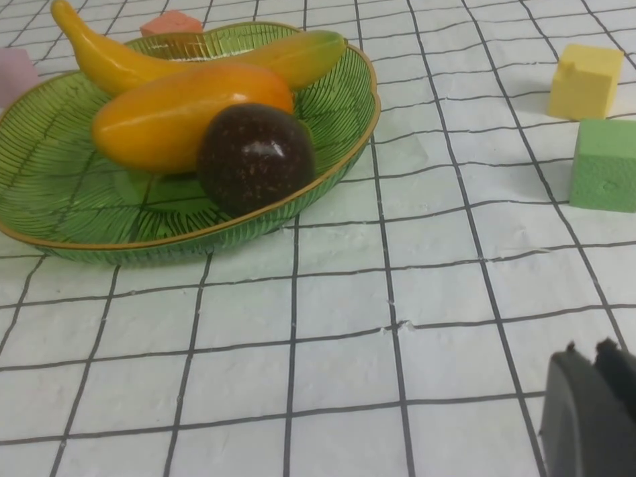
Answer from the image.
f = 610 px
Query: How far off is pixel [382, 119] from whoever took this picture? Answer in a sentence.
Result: The z-distance from the camera to pixel [382, 119] is 417 mm.
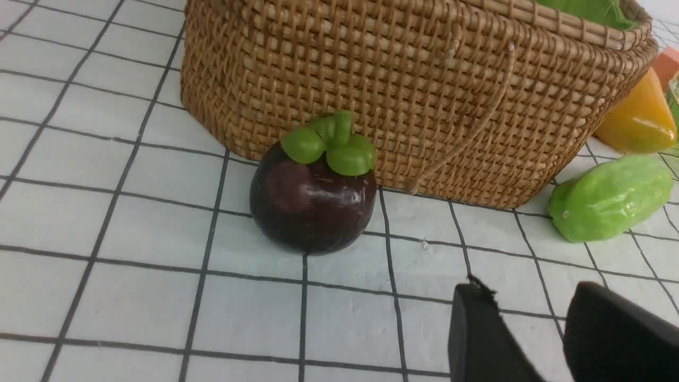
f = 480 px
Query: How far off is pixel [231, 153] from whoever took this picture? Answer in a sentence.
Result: The z-distance from the camera to pixel [231, 153] is 288 mm.
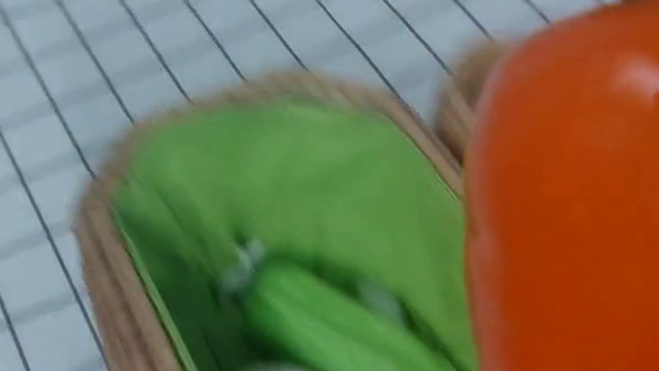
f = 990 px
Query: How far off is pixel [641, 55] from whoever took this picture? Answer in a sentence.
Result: The z-distance from the camera to pixel [641, 55] is 84 mm.
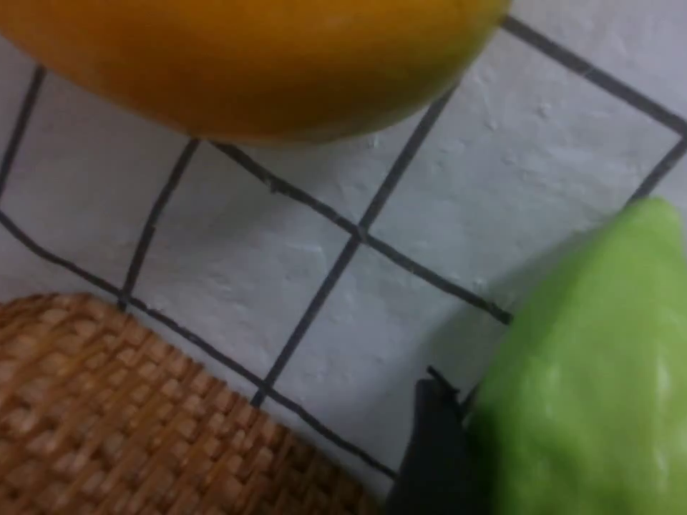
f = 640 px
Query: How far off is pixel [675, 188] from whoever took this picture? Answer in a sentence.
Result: The z-distance from the camera to pixel [675, 188] is 117 mm.
